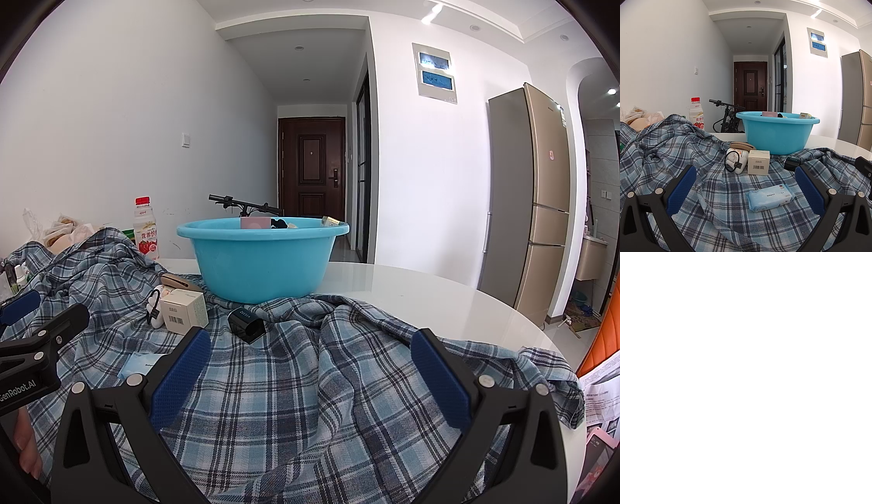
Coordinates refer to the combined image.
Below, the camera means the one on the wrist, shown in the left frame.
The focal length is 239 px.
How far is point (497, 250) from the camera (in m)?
1.362
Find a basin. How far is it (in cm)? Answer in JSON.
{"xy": [263, 260], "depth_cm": 31.0}
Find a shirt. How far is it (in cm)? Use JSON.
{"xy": [310, 388], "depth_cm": 21.1}
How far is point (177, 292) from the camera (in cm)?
30.0
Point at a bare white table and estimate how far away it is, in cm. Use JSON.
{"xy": [427, 298], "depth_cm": 39.5}
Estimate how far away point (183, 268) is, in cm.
55.3
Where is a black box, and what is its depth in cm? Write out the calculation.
Position in the image: (246, 320)
Endpoints: (229, 314), (262, 336)
Apparent span = √((262 - 229)² + (336 - 314)²) = 40 px
Actual span ≈ 5.1 cm
Distance from the camera = focal length · actual span / apparent span = 239 · 5.1 / 40 = 30.5 cm
